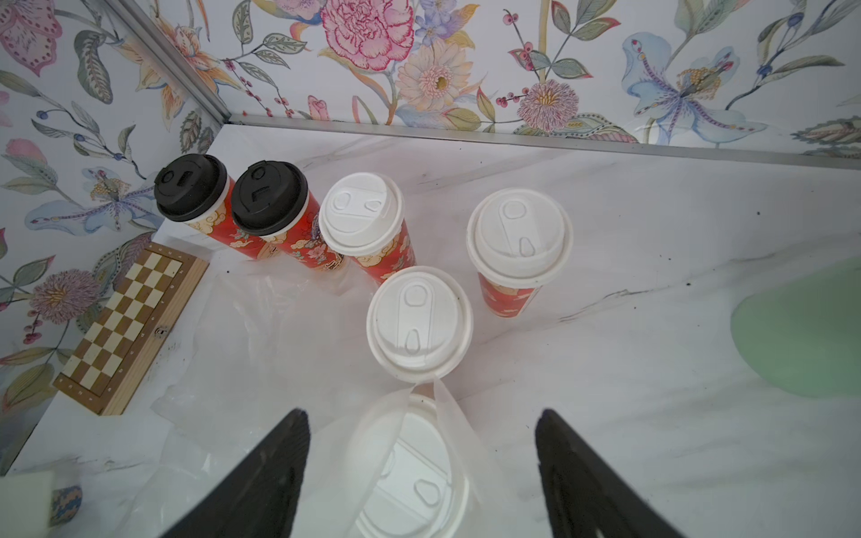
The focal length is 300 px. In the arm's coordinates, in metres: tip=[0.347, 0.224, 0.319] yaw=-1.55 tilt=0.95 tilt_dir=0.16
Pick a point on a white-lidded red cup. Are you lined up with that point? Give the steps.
White-lidded red cup: pixel (360, 214)
Spot straight below the gripper: (468, 425)
Error right in the image: about -0.085 m
Error up in the image: about 0.168 m
Image right, in the arm's axes = (cos(yaw), sin(yaw)) = (cos(-1.55), sin(-1.55)) = (0.021, -1.000)
Image up, in the arm's axes = (-sin(yaw), cos(yaw)) = (1.000, 0.021)
Move = error right * image right + error up * image up = -0.085 * (0.021, -1.000) + 0.168 * (1.000, 0.021) = (0.166, 0.089) m
Target = tip + move = (0.347, 0.224) + (0.166, 0.089) = (0.513, 0.313) m
Length of the move = sqrt(0.166^2 + 0.089^2) = 0.188 m
Lined up (within 0.02 m)? 0.188 >= 0.02, so no
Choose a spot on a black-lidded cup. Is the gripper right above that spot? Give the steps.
Black-lidded cup: pixel (190, 186)
Spot straight below the gripper: (468, 425)
Error right in the image: about -0.297 m
Error up in the image: about 0.226 m
Image right, in the arm's axes = (cos(yaw), sin(yaw)) = (cos(-1.55), sin(-1.55)) = (0.021, -1.000)
Image up, in the arm's axes = (-sin(yaw), cos(yaw)) = (1.000, 0.021)
Move = error right * image right + error up * image up = -0.297 * (0.021, -1.000) + 0.226 * (1.000, 0.021) = (0.220, 0.302) m
Target = tip + move = (0.347, 0.224) + (0.220, 0.302) = (0.567, 0.526) m
Length of the move = sqrt(0.220^2 + 0.302^2) = 0.374 m
Lined up (within 0.02 m)? 0.374 >= 0.02, so no
